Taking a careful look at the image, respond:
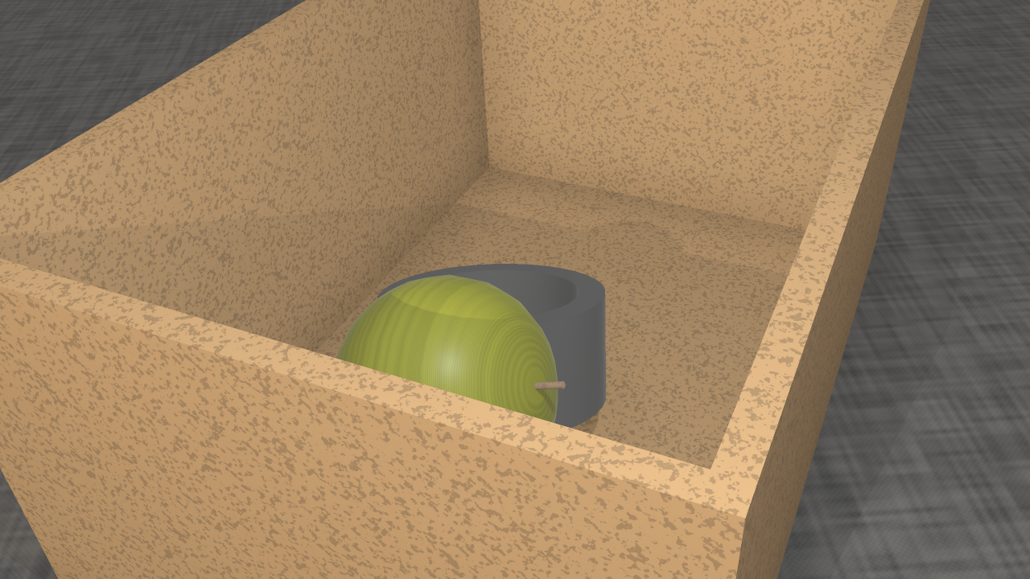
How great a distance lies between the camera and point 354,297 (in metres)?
0.527

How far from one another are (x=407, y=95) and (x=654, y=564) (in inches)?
14.42

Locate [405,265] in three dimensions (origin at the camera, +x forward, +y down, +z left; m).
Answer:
(0.563, -0.014, 0.064)

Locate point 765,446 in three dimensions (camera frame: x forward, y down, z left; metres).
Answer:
(0.213, 0.035, -0.055)

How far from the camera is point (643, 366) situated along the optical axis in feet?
1.591

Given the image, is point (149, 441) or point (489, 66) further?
point (489, 66)

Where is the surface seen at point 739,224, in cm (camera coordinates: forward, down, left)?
(58.3, -3.9, -13.5)

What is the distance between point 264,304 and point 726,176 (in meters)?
0.284

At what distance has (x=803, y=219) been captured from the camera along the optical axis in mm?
573

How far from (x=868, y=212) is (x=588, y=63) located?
0.759 ft

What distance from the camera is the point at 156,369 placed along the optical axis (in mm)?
263

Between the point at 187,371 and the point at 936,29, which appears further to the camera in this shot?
the point at 936,29

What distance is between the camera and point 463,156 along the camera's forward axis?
61.2 centimetres

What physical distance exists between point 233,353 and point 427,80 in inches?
13.04

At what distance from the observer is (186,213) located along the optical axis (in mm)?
391

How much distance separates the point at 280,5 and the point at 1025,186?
660 mm

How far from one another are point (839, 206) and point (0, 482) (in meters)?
0.384

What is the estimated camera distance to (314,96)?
45.2cm

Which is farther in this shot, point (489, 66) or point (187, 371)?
point (489, 66)

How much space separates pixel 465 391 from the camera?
30.0 centimetres

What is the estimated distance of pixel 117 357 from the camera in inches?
10.55

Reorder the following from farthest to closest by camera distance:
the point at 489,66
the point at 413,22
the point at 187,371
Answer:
1. the point at 489,66
2. the point at 413,22
3. the point at 187,371

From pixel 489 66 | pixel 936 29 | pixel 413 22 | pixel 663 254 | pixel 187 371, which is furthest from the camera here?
pixel 936 29
